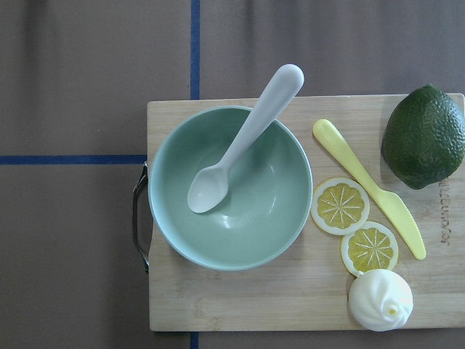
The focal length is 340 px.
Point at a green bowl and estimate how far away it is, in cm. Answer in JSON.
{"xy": [240, 217], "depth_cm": 32.3}
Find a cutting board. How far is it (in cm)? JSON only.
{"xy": [219, 313], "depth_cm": 34.4}
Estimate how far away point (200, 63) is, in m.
0.37
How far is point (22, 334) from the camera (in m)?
0.37
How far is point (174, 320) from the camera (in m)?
0.34
